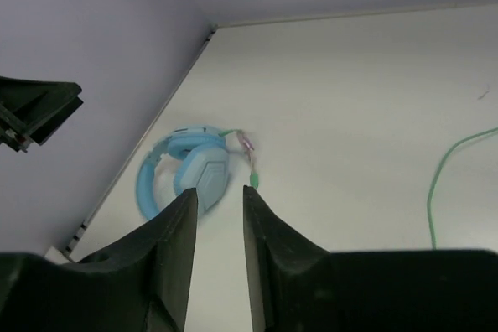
### To keep clear of the headphones, should the operator jog the gripper to the right or left, as seen in the camera image?
right

### Which direction in the camera image, left or right, would you advise sending the gripper so it ends up farther from the headphones?
right

